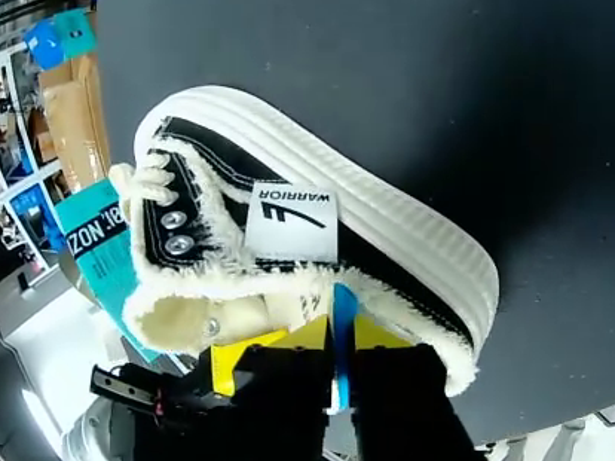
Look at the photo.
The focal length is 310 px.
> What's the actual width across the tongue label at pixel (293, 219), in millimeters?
33 mm
